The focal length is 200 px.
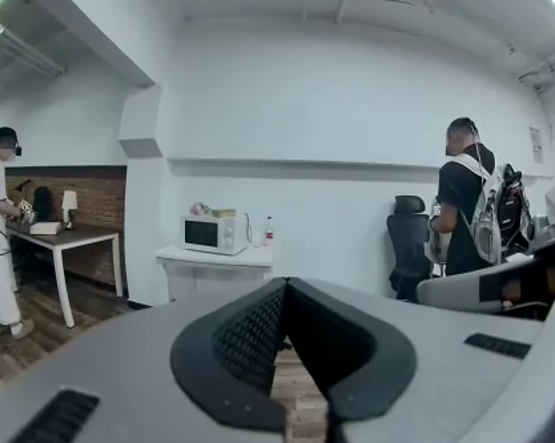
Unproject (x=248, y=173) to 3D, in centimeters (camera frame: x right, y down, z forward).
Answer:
(-27.0, -43.2, 177.1)

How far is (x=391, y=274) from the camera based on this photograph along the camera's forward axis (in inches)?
63.59

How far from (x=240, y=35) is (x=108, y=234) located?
7.958 feet

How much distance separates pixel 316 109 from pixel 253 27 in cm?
116.7

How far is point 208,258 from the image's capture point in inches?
49.92

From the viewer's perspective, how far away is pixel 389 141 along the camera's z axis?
5.155ft

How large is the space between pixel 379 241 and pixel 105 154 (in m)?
2.919

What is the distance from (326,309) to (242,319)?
32mm

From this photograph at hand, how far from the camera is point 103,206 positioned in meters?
1.823

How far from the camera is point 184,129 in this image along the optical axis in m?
1.582

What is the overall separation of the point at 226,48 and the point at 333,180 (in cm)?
169.1

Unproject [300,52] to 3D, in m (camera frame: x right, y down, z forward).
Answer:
(0.213, -1.605, 1.478)

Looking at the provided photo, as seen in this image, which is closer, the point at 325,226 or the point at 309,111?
the point at 309,111

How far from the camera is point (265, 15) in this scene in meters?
1.425

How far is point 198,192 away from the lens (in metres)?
1.795

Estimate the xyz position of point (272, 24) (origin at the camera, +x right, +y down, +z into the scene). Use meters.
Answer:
(-0.072, -1.999, 1.440)

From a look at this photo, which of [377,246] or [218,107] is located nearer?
[218,107]

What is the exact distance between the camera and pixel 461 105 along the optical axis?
150.5 cm

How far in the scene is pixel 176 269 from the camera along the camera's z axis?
1.876 meters

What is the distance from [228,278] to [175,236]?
648mm
